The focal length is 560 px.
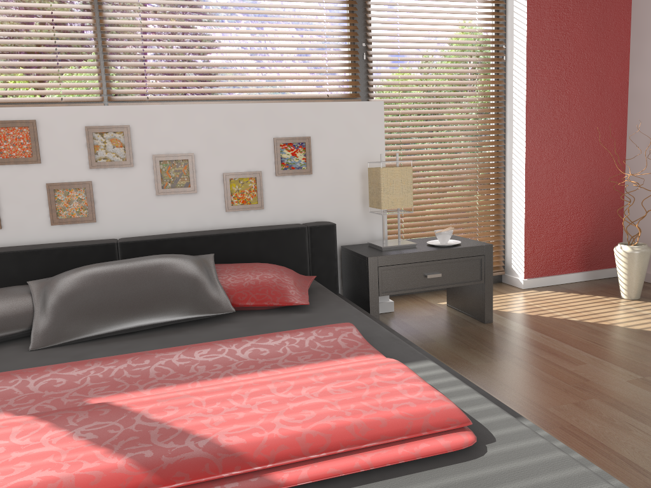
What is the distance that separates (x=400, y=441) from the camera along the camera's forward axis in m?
1.16

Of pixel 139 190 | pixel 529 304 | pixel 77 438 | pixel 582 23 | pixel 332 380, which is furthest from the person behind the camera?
pixel 582 23

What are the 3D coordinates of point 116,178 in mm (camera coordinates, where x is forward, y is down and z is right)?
(2747, -321, -1018)

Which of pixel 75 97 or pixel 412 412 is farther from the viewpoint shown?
pixel 75 97

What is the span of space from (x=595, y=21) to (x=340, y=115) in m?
1.86

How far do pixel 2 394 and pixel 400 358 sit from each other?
1.09 metres

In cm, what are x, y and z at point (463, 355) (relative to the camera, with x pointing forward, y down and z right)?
(254, 50, 62)

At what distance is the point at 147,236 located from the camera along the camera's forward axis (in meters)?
2.71

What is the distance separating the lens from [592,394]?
6.86ft

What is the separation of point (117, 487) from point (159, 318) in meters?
1.09

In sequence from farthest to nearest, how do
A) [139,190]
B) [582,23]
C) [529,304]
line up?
1. [582,23]
2. [529,304]
3. [139,190]

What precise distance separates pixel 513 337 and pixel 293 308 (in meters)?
1.16

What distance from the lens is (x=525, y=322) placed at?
9.77 ft

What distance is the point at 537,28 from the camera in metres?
3.46

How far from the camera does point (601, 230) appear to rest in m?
3.82

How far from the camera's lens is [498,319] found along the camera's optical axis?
120 inches

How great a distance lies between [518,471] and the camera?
3.53 feet

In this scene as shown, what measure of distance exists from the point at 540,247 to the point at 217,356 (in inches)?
105

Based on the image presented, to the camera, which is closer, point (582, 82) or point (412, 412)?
point (412, 412)

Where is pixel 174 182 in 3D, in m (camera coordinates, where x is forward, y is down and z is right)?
(2.83, -0.31, -0.76)

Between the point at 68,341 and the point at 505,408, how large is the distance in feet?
4.76

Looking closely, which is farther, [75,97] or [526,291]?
[526,291]

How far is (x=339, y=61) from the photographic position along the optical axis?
335 cm
